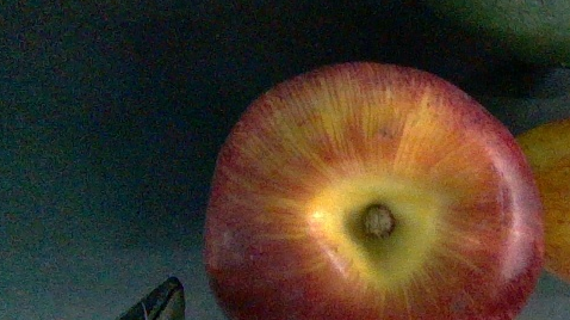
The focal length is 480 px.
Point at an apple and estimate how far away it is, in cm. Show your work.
Position in the image: (376, 234)
Endpoints: (205, 227), (541, 227)
Apparent span = 541 − 205 = 336 px
True span ≈ 6.9 cm
Depth = focal length × true span / apparent span = 480 × 6.9 / 336 = 9.9 cm
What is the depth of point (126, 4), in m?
0.147
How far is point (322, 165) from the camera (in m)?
0.091
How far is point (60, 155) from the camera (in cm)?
14.4
